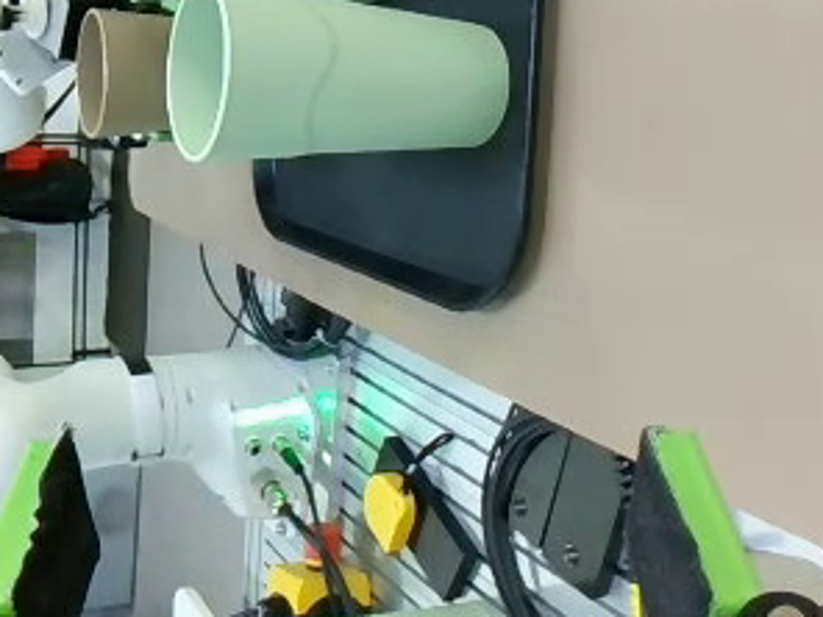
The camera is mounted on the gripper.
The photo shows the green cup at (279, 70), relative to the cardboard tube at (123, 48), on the right.
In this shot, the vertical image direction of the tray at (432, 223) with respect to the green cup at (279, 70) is down.
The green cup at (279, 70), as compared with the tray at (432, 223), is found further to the left in the image.
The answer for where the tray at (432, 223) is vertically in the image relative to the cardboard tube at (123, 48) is down.
